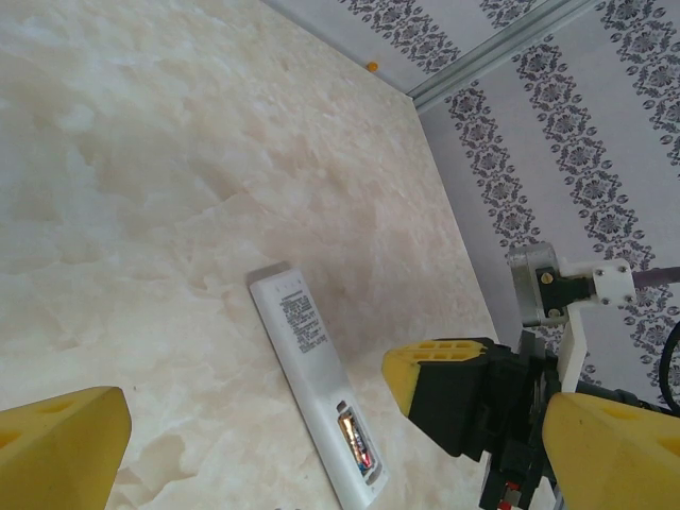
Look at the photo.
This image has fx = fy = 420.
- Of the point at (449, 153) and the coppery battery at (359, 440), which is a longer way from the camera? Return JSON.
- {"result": "point at (449, 153)"}
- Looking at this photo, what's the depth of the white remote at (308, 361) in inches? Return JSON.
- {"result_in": 11.8}
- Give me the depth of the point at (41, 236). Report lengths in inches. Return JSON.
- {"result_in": 8.3}
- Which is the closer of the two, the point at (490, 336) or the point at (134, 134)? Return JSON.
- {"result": "point at (134, 134)"}
